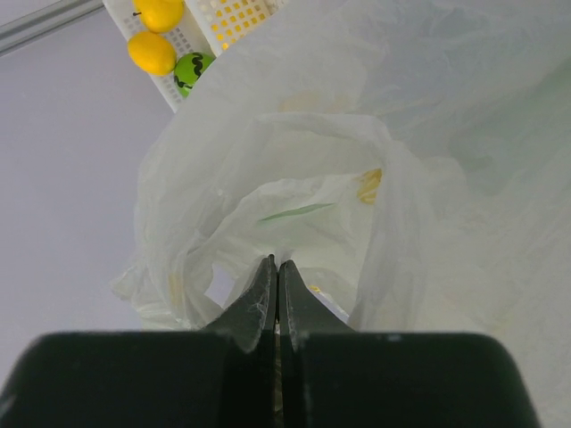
How far is the spot at (63,59) from where the picture was taken? No need to be exact. about 66 centimetres
How far do you reckon the spot at (252,17) is from the spot at (268,226)? No need to be exact. about 33 centimetres
How far does the camera sit from the spot at (193,214)? No need to be exact. about 15 centimetres
Can you tell how far the spot at (191,219) is from the camera? No need to be exact. about 14 centimetres
Is it the spot at (268,226) or the spot at (252,17) that's closer to the camera? the spot at (268,226)
